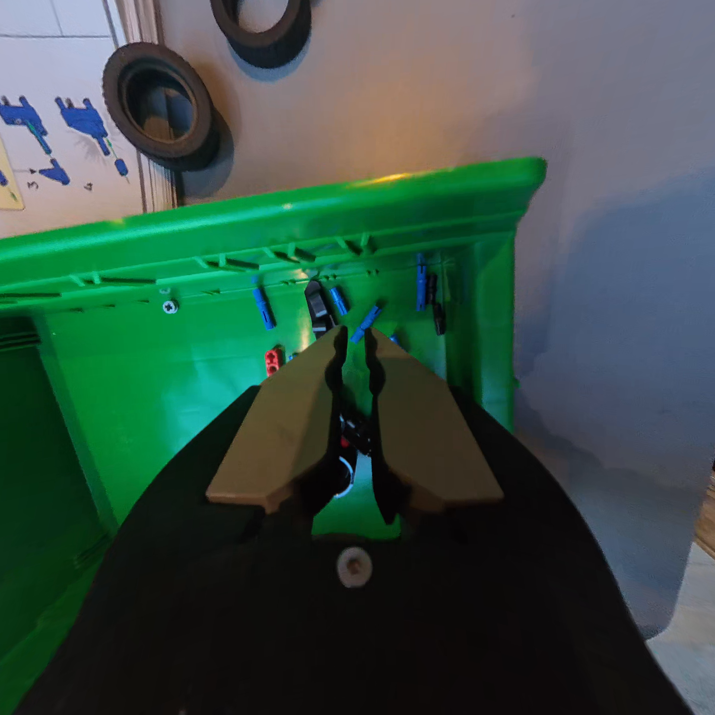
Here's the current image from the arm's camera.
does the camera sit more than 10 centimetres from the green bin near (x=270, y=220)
Nope

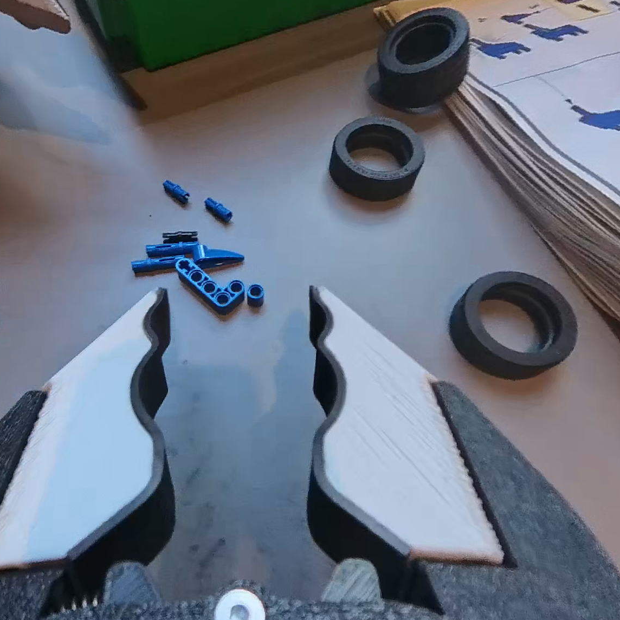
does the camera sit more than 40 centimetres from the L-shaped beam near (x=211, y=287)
Nope

